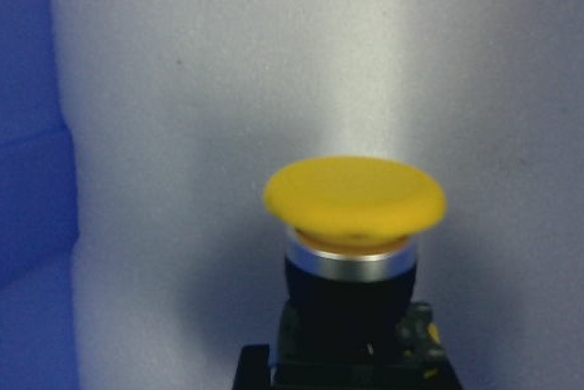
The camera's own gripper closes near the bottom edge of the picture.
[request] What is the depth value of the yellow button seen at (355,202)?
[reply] ~129mm
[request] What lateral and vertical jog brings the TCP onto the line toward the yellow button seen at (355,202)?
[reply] 1mm right and 54mm up
